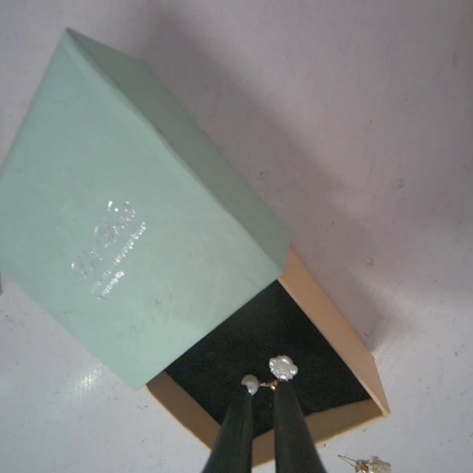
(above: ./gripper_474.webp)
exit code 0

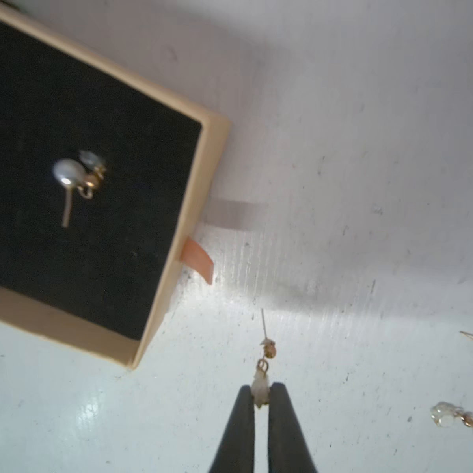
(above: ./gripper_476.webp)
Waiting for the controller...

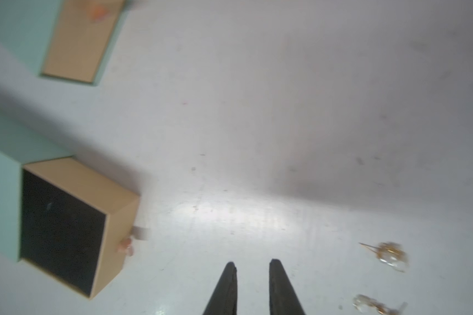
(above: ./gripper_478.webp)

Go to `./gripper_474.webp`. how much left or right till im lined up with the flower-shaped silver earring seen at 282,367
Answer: 1.8 cm right or so.
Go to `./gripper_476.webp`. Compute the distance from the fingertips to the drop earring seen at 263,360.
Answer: That's about 3.1 cm.
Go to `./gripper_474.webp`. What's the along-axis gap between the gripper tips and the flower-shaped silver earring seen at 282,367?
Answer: 3.0 cm from the fingertips.
